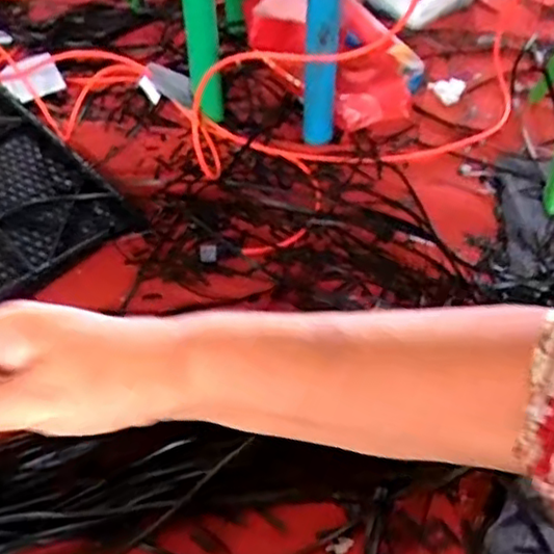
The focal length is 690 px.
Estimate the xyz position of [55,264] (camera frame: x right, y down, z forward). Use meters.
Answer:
(-0.369, -0.021, 1.148)

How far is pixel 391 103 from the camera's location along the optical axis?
1.361m

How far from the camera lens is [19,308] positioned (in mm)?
305

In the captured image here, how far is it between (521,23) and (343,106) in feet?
1.826

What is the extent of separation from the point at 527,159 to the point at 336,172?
0.355 m

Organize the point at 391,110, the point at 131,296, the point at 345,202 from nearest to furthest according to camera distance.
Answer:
the point at 131,296, the point at 345,202, the point at 391,110

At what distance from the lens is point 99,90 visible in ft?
4.795

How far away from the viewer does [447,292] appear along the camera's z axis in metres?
1.110

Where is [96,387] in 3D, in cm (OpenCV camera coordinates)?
(-7.9, 4.8, 30.2)

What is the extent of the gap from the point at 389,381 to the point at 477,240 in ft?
2.856

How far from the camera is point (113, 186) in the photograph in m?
1.247

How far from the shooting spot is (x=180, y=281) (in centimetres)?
113.8

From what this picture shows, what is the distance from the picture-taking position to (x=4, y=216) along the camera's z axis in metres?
1.200

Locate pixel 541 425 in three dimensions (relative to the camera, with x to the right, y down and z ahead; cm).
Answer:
(12.9, 7.2, 33.6)

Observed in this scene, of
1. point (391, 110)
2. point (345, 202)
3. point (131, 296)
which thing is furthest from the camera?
point (391, 110)

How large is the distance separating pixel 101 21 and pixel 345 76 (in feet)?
2.148

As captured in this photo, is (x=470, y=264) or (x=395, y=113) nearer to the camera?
(x=470, y=264)

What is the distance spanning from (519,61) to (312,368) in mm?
1276

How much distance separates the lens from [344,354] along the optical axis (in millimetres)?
339

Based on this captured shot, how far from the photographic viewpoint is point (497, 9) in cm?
157.1

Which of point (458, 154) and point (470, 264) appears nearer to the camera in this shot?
point (470, 264)

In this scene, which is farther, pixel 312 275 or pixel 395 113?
pixel 395 113

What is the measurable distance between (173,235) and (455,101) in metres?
0.643
